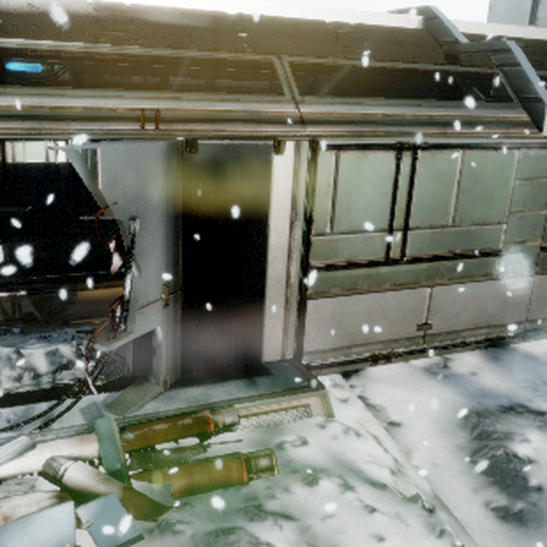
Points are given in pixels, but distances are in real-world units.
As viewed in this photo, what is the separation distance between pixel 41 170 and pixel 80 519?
33.1 feet

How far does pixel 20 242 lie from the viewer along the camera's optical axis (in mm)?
11356

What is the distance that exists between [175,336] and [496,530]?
11.9ft

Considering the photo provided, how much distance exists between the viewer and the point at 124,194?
16.2ft

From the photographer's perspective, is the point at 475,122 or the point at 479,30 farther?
the point at 479,30

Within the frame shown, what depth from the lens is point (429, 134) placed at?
7.15 metres

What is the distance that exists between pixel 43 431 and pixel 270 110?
13.7 feet

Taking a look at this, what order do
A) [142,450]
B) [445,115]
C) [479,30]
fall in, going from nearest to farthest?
[142,450] < [445,115] < [479,30]

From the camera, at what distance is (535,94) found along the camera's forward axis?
7.96 meters

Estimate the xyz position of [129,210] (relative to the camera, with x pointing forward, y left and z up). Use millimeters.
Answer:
(5043, 1322, 580)

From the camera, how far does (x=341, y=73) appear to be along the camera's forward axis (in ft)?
40.2

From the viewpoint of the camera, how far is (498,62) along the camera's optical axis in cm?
846

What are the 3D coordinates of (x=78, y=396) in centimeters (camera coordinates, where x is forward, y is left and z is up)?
(543, 192, -119)

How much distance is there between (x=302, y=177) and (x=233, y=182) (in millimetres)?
835

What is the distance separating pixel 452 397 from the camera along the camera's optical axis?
23.0 ft

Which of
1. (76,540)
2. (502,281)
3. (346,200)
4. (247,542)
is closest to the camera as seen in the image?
(247,542)

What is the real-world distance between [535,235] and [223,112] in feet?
15.4

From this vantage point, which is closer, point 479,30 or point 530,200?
point 530,200

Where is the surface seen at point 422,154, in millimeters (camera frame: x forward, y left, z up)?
(6828, -1750, 1433)

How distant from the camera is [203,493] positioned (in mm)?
4953

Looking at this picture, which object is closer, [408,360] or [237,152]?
[237,152]

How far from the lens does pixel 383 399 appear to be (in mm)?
6930

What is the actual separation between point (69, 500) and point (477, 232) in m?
5.77
